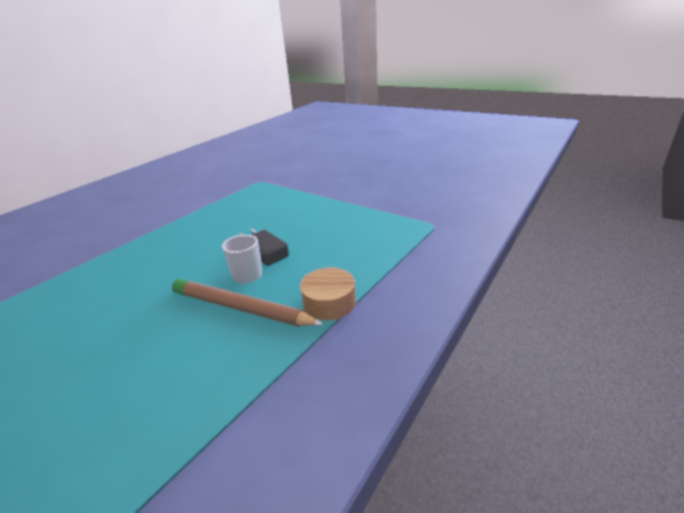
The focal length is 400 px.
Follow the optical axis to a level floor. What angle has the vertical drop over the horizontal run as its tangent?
roughly 32 deg
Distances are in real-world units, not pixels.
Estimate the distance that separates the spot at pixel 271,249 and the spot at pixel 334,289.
roughly 96 millimetres
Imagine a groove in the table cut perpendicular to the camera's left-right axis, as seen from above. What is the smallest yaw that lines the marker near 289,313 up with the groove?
roughly 63 deg
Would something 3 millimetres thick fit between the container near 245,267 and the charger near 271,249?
yes
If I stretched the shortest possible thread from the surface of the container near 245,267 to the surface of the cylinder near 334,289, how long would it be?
roughly 55 millimetres
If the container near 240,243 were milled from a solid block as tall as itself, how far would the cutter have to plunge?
roughly 26 millimetres
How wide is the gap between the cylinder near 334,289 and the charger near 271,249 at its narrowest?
roughly 61 millimetres
